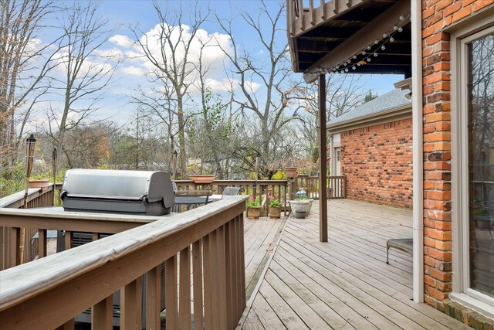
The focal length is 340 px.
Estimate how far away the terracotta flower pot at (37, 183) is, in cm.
453.9
